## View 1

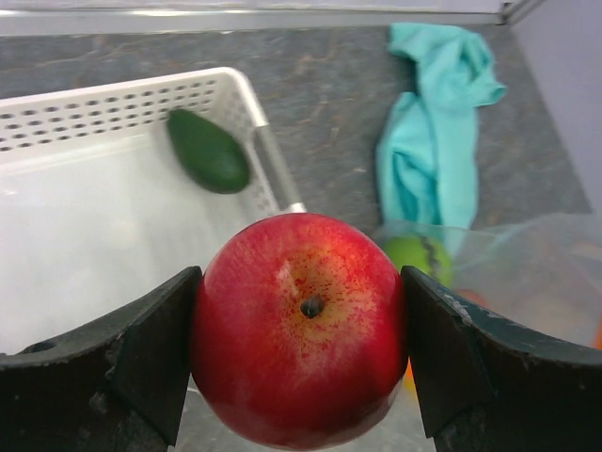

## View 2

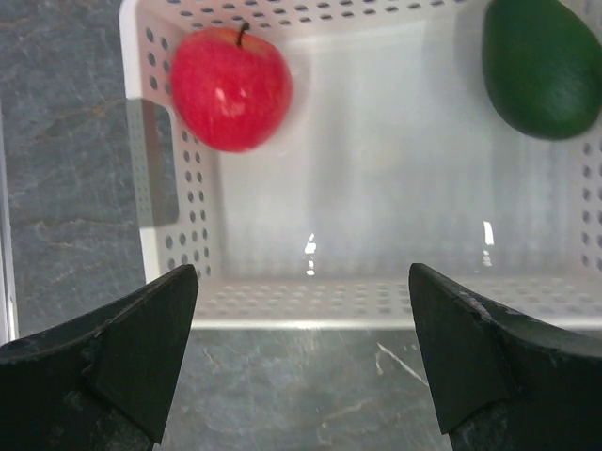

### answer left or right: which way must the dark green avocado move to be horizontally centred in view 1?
Right.

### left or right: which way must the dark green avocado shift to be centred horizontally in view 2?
Left.

